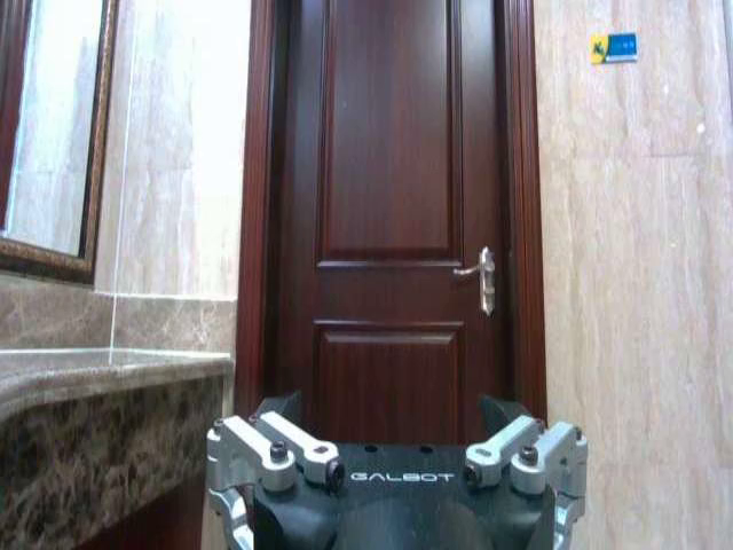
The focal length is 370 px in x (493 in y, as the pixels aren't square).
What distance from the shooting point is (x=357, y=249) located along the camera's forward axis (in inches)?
44.30

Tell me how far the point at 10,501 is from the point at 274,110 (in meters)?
0.886

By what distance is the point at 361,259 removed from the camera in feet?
3.676

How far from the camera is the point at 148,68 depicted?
3.820 ft

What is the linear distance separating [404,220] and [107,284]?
870 mm

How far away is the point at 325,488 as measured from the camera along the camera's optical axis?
123mm

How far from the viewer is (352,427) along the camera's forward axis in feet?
3.497

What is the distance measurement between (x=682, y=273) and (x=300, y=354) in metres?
1.044

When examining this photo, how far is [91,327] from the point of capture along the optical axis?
960 millimetres

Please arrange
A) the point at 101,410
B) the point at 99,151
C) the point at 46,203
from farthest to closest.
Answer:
1. the point at 46,203
2. the point at 99,151
3. the point at 101,410

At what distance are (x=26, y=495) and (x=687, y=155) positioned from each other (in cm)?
146.6

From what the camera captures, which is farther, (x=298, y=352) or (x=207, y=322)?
(x=298, y=352)

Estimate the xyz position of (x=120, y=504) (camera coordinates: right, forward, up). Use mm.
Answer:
(-445, 638, -297)

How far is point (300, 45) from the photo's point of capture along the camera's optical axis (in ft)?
3.996

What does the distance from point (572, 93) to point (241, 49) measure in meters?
0.993

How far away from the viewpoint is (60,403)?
1.719 ft

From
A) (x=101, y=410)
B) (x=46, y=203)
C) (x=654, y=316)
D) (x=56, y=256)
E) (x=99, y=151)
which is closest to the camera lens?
(x=101, y=410)

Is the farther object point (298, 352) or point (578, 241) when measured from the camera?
point (298, 352)

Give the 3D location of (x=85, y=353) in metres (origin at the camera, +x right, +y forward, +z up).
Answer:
(-0.735, 0.924, -0.142)

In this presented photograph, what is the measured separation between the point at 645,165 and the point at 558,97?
26.6cm

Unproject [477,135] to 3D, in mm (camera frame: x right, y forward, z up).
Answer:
(317, 1132, 331)

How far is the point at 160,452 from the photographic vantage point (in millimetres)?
741
